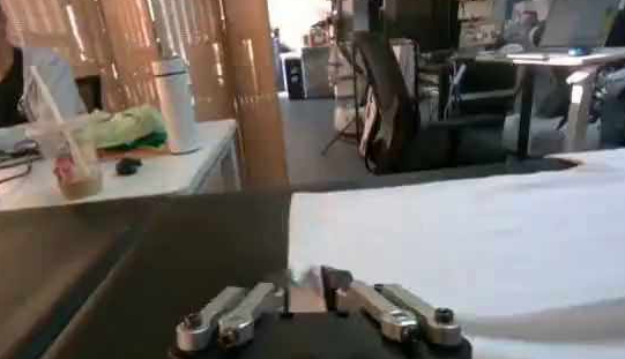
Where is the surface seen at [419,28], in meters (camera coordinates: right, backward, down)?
(0.592, -2.164, -0.839)

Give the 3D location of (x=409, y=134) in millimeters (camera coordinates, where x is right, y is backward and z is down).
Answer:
(375, -1514, -175)

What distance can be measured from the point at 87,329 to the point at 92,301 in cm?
3.9

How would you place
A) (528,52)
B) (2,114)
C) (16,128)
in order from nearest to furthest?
(16,128), (2,114), (528,52)

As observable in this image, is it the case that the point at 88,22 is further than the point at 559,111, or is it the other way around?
the point at 559,111

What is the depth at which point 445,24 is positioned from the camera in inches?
84.82

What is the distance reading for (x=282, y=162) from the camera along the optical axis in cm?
216.7

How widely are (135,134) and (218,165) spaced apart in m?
0.188

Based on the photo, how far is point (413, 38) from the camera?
220.9cm

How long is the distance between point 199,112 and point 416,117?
1.205m

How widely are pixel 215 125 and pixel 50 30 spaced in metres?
1.470

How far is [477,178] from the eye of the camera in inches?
19.67

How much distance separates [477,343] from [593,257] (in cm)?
15.1

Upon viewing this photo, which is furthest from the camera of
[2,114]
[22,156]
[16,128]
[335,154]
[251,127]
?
[335,154]

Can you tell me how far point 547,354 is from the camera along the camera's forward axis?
0.238 m

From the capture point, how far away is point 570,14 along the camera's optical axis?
5.826 ft

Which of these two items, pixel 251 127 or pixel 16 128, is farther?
pixel 251 127

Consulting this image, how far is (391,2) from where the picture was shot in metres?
2.164

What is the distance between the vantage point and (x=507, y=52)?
1.885 m

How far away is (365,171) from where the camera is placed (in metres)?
2.968

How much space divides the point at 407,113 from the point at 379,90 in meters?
0.216

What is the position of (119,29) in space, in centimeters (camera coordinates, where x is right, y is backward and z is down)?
(-104.9, -201.0, -81.6)

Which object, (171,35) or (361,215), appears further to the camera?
(171,35)
